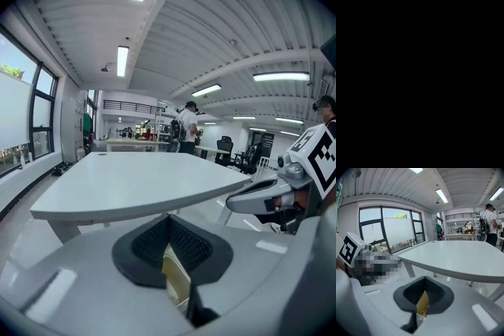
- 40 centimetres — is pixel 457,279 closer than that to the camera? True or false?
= False.
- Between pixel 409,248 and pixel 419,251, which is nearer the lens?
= pixel 419,251
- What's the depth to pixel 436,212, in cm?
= 317
